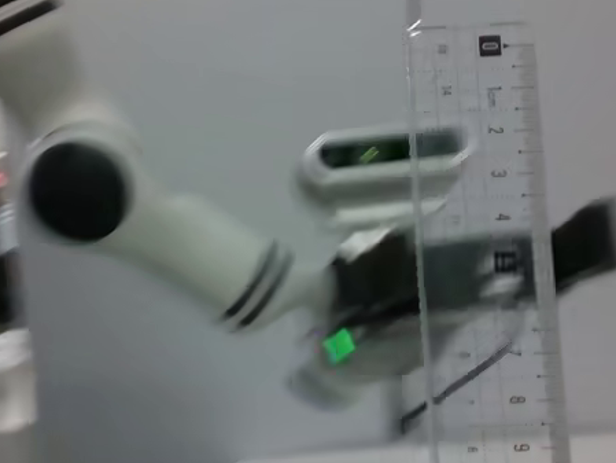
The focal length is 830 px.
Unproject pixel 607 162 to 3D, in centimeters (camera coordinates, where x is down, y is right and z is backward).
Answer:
(-6.8, 29.5, -82.8)

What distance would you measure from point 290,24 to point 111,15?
0.169 m

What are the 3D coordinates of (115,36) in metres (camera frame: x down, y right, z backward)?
(-0.185, -0.182, -0.789)

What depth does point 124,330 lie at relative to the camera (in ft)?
2.659

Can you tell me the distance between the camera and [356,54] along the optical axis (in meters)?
0.804

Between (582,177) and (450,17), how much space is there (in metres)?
0.206

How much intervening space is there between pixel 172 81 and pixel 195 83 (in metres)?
0.022

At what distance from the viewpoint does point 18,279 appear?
792 millimetres

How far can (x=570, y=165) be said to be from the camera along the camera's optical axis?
829 mm

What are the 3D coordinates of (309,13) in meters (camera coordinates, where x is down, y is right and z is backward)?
(-0.209, 0.001, -0.794)

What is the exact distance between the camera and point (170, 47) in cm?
79.4

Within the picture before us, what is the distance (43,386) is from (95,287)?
4.32 inches

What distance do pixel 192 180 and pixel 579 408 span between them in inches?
18.14

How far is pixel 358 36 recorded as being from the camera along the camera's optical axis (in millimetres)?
801

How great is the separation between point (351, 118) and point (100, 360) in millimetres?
341

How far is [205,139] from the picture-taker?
2.659 ft

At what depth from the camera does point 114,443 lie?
0.825 metres

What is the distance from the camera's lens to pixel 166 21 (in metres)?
0.789
